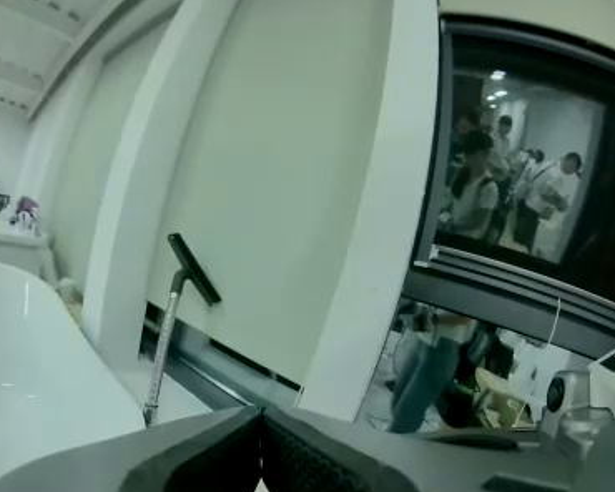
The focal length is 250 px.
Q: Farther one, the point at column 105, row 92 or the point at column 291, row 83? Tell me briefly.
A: the point at column 105, row 92
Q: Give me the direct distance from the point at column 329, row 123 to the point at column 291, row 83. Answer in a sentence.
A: My estimate is 23.4 cm.
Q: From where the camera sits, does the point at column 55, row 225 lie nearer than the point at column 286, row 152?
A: nope
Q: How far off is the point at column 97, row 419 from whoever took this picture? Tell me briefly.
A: Somewhere near 46.7 cm.
